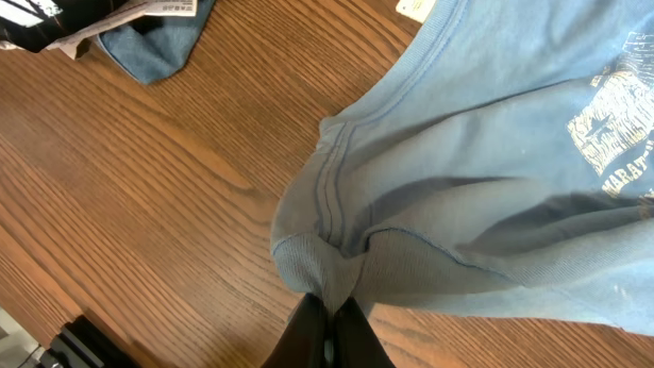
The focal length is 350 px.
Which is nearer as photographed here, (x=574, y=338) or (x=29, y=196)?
(x=574, y=338)

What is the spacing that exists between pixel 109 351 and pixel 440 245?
30.5 centimetres

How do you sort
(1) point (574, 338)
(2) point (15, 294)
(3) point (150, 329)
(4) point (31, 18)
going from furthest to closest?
(2) point (15, 294) → (3) point (150, 329) → (1) point (574, 338) → (4) point (31, 18)

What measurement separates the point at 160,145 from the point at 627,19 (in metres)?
0.342

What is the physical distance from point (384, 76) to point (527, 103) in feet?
0.317

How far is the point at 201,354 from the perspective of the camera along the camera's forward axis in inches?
11.83

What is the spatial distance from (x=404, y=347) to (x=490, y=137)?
0.556 ft

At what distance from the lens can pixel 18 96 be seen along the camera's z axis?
0.314 metres

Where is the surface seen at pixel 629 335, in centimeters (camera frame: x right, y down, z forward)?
(21.1, 10.6, 23.5)

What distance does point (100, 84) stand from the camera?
0.974ft

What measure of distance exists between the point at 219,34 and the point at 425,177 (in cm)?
19.4

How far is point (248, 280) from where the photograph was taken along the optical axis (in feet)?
0.938

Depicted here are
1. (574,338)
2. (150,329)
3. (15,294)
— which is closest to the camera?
(574,338)

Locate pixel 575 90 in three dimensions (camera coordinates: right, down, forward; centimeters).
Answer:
(15.4, -5.8, 21.0)

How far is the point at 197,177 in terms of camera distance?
28.7 cm

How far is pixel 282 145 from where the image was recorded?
0.888 feet

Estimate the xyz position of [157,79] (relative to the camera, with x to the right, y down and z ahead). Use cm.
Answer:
(-13.2, -8.2, 27.2)

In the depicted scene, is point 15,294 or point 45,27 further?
point 15,294

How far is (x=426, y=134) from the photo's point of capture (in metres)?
0.222

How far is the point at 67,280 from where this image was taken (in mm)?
321

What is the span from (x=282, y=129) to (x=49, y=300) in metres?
0.280

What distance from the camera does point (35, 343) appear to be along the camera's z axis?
0.334m

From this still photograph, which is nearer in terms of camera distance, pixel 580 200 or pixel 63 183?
pixel 580 200
